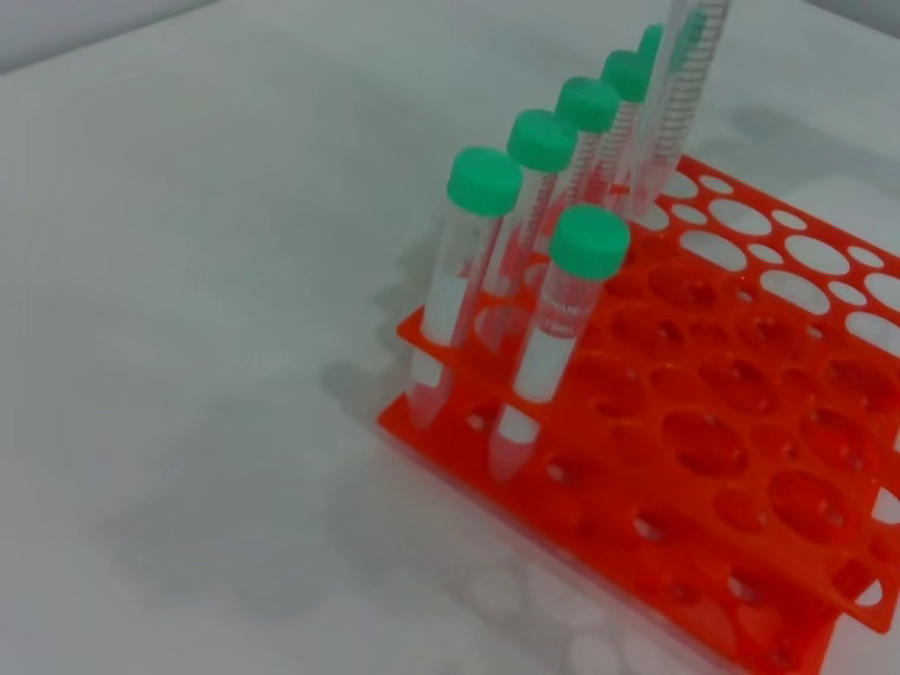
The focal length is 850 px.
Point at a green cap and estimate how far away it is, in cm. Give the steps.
Position in the image: (588, 245)
Endpoints: (556, 230), (625, 255)
Size in the image = √((625 - 556)² + (255 - 230)²) = 73 px
Physical size ≈ 1.9 cm
Depth = focal length × physical size / size in the image = 850 × 1.9 / 73 = 22.1 cm
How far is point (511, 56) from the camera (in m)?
0.58
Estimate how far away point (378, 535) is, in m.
0.29
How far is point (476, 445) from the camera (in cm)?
31.0
